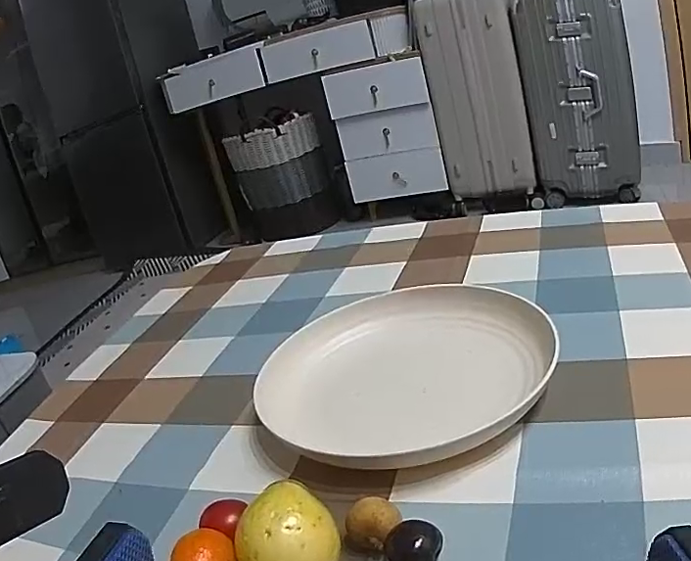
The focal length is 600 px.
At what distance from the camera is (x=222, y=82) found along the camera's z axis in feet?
6.80

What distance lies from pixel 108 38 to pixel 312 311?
2.05 meters

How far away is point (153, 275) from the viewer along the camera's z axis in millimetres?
2375

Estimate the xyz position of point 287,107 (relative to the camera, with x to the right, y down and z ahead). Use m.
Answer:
(-0.246, -0.716, 2.407)

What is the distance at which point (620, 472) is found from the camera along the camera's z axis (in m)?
0.27

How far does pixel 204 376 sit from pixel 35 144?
2.62 metres

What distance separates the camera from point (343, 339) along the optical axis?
0.46 metres

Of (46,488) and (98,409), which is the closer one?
(46,488)

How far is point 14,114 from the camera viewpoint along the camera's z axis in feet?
8.28

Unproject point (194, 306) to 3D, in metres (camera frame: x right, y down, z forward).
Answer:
(-0.163, 0.026, 0.636)

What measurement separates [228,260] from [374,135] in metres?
1.39

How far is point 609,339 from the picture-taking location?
386 millimetres

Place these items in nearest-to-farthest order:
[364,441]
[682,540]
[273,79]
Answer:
[682,540] < [364,441] < [273,79]

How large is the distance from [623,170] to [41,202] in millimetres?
2604

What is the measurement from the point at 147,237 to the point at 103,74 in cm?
72.0

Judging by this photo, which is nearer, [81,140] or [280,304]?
[280,304]

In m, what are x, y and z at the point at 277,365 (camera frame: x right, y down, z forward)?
(-0.048, 0.059, 0.420)

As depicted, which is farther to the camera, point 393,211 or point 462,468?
point 393,211

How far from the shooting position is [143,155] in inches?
90.42

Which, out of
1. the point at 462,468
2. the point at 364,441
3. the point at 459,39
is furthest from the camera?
the point at 459,39

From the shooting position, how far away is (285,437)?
330mm

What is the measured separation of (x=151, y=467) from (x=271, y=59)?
1855 mm

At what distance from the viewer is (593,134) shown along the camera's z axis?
1.76m
